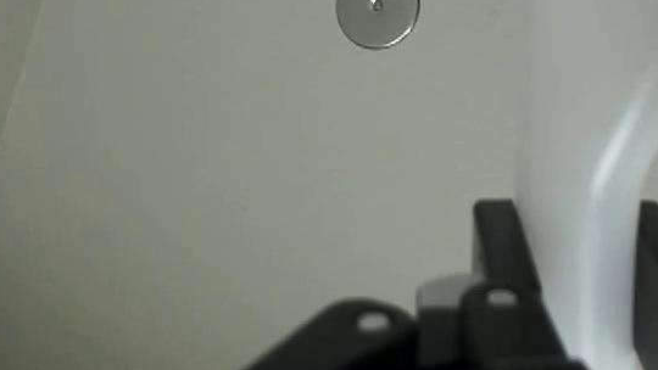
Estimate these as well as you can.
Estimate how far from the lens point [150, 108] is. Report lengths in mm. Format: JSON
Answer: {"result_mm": 1138}
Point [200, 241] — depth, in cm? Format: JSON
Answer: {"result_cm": 112.1}
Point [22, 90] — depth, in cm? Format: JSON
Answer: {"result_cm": 119.5}
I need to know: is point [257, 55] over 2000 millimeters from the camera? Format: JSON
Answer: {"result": false}
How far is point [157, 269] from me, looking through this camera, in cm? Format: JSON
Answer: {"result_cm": 114.0}
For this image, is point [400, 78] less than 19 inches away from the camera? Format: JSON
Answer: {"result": false}
